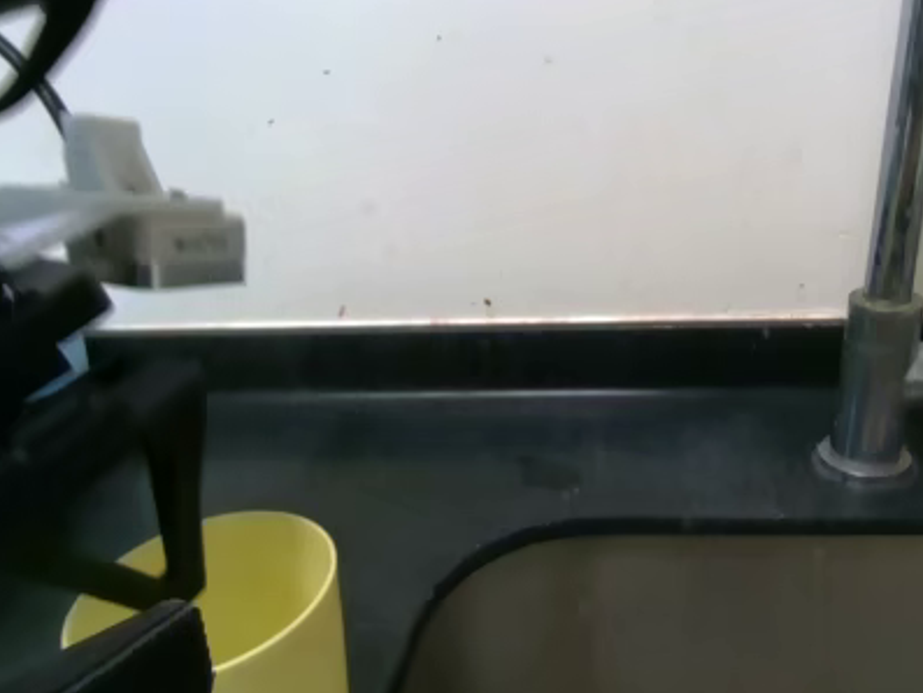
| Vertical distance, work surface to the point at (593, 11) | 23.7 cm |
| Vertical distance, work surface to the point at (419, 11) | 24.1 cm |
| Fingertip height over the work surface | 17.2 cm |
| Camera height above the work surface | 24.9 cm |
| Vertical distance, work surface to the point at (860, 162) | 14.8 cm |
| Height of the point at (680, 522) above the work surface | 0.0 cm |
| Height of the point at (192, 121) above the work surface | 18.6 cm |
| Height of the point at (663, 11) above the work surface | 23.5 cm |
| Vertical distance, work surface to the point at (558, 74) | 20.4 cm |
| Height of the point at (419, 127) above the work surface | 17.7 cm |
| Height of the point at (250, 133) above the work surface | 17.8 cm |
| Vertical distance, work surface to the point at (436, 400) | 0.0 cm |
